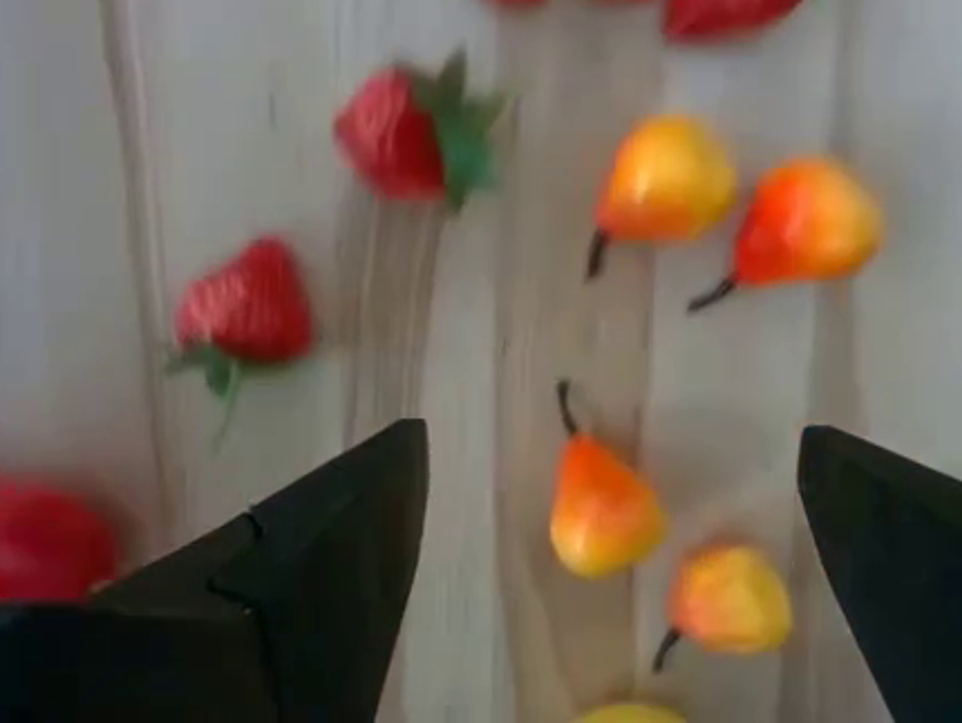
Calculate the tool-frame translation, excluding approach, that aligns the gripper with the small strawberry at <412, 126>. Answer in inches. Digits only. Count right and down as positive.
(-1.6, -1.7)
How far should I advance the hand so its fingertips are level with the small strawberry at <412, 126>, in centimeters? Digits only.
7.3
